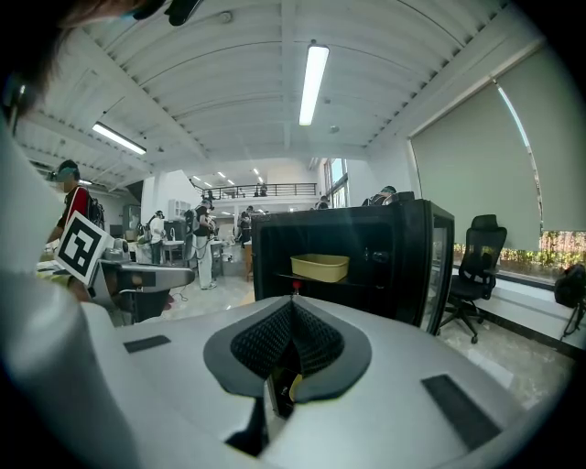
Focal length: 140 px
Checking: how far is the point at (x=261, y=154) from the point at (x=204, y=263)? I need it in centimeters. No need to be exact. I'd say 258 cm.
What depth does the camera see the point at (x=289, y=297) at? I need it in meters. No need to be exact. Roughly 0.10 m.
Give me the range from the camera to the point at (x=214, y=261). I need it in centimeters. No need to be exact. Maybe 275 cm.
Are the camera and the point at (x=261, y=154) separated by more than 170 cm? yes
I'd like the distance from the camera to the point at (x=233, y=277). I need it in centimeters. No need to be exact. The point at (x=233, y=277) sits about 285 cm away.
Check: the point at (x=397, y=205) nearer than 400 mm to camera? yes
